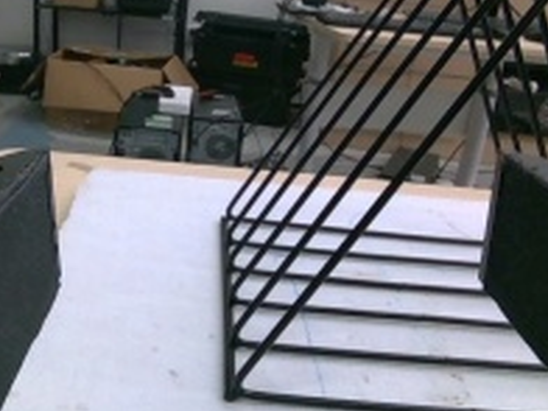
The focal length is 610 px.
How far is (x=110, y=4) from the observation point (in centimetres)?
294.4

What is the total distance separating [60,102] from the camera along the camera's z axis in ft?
8.168

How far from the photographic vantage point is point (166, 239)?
357mm

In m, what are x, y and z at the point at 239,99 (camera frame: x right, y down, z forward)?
(-0.176, -0.521, 2.938)

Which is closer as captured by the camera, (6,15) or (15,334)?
(15,334)

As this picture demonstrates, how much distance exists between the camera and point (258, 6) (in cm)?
309.9

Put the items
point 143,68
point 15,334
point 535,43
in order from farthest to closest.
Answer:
point 143,68 → point 535,43 → point 15,334

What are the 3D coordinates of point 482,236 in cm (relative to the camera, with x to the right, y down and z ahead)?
(13.6, 1.9, 42.0)

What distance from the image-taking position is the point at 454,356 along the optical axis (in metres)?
0.287

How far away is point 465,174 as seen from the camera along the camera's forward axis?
216.1 centimetres

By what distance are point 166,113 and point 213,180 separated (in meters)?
1.223

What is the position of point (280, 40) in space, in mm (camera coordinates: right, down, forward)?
(27, -749, 2722)

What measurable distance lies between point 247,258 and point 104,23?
10.191 feet

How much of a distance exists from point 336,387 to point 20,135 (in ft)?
7.884

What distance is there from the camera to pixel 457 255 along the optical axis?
38.6 cm

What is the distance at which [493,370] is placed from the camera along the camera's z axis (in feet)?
0.926

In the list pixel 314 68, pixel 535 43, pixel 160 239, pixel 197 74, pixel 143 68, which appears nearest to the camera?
pixel 160 239

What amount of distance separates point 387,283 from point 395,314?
31 millimetres

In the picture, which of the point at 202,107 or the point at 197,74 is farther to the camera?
the point at 197,74

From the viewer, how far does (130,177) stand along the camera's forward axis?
435 mm

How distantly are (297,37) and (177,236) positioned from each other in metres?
2.519

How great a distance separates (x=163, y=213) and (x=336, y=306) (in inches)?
5.27
